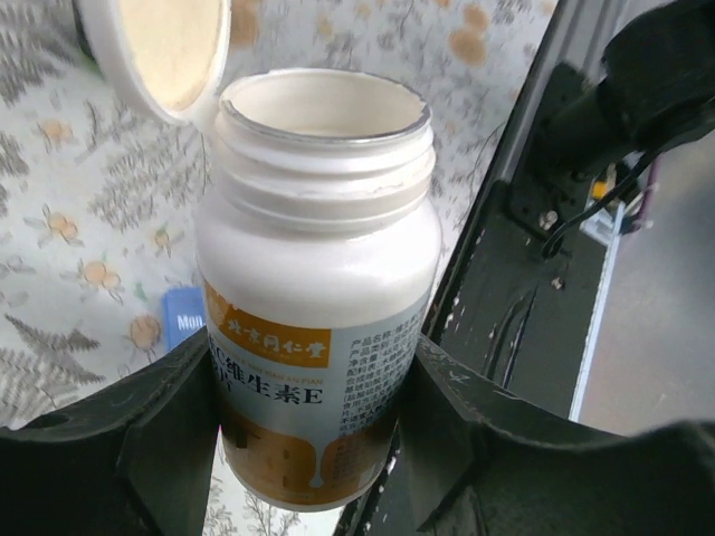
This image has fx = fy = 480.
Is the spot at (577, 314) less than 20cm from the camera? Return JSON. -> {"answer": false}
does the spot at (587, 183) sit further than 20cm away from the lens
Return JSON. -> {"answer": true}
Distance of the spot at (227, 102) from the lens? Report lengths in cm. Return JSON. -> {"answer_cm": 7.7}
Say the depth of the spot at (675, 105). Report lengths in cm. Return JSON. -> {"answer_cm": 32.9}
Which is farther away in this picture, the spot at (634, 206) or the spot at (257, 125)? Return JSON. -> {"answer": "spot at (634, 206)"}
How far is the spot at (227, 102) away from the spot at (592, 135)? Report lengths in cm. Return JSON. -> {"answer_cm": 39.2}
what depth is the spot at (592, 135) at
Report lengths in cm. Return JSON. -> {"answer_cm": 39.9}
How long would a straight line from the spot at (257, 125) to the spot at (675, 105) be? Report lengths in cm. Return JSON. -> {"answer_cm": 35.0}
